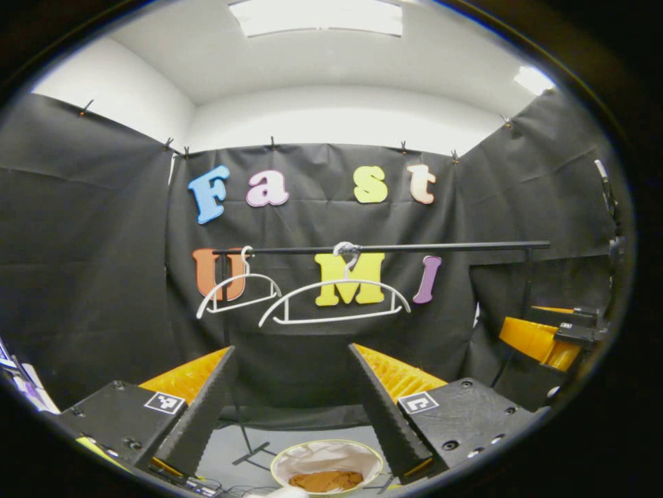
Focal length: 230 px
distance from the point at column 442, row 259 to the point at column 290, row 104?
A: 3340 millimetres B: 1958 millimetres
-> B
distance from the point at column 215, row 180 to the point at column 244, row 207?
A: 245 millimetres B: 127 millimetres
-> A
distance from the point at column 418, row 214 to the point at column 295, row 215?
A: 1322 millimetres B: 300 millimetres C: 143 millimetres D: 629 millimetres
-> D
